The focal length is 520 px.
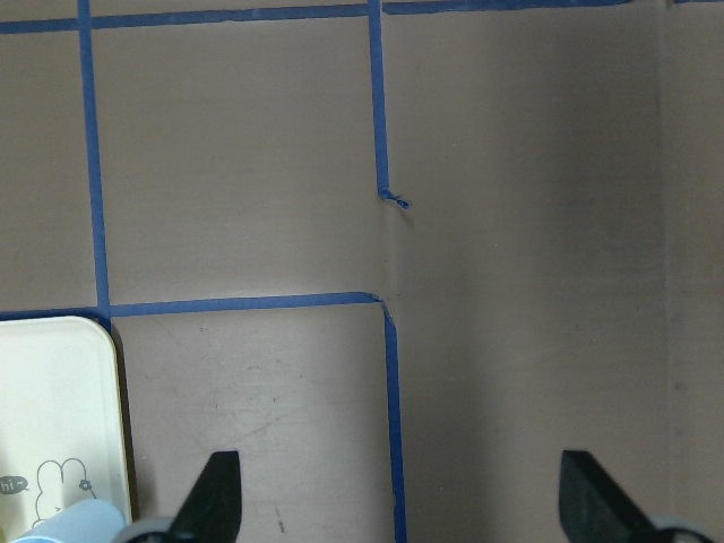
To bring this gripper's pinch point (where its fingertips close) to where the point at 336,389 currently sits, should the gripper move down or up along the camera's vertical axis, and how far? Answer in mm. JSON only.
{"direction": "down", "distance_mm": 42}

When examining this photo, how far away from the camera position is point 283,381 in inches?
17.61

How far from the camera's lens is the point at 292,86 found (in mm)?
438

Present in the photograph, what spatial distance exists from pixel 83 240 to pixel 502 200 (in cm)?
35.5

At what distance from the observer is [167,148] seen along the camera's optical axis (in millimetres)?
438

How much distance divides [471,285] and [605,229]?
12.4cm

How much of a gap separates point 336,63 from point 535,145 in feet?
0.593

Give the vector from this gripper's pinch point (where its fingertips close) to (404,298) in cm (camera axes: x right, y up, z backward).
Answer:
(2.1, 3.7, -28.6)

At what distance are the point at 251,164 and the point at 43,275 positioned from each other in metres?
0.199

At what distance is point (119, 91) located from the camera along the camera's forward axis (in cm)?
43.6

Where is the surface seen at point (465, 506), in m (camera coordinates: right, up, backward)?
(0.087, -0.201, -0.454)

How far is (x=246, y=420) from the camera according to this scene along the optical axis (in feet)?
1.470

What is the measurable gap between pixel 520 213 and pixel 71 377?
0.404 m

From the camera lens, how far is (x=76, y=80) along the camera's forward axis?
0.435 m

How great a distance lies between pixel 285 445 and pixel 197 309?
138 millimetres

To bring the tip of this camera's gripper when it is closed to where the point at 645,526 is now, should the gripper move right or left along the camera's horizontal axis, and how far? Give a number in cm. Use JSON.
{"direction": "right", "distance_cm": 4.7}

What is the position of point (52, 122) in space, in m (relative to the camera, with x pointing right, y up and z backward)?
(-0.260, 0.126, -0.436)

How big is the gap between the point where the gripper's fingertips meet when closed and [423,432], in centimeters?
30.4

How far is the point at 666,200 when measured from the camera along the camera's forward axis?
0.447 m

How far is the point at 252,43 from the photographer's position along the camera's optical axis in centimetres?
43.6

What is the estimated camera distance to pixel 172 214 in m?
0.441

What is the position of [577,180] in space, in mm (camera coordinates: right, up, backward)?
(180, 79, -445)
